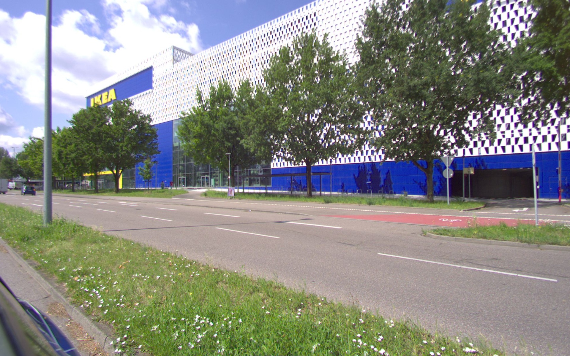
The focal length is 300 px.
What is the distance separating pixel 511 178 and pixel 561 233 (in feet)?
117

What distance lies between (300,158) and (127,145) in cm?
3132

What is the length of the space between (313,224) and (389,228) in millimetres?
2981

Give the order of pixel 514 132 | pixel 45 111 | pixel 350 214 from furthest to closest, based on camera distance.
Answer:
pixel 514 132, pixel 350 214, pixel 45 111

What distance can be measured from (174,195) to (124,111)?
830 inches

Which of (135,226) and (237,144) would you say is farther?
(237,144)

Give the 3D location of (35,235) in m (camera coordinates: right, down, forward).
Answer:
(-6.01, 1.35, 7.05)

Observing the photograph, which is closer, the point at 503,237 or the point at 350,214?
the point at 503,237

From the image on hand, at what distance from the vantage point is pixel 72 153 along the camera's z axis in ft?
163

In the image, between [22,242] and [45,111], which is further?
[45,111]

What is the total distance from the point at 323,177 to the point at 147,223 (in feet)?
111

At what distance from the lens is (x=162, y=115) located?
69688 mm

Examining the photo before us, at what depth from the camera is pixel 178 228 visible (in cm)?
1035

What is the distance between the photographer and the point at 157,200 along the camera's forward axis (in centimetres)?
3307

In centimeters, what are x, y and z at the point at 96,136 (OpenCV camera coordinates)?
(-2827, -603, 4401)

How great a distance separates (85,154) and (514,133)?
205 ft

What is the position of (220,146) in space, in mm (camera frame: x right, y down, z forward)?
(-7730, -3673, 35278)

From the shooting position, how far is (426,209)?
1818 cm

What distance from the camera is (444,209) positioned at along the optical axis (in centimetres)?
1759

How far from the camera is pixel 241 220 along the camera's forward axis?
13582mm

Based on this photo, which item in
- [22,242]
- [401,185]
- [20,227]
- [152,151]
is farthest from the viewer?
[152,151]

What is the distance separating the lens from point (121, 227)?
33.6 feet

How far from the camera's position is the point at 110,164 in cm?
4965
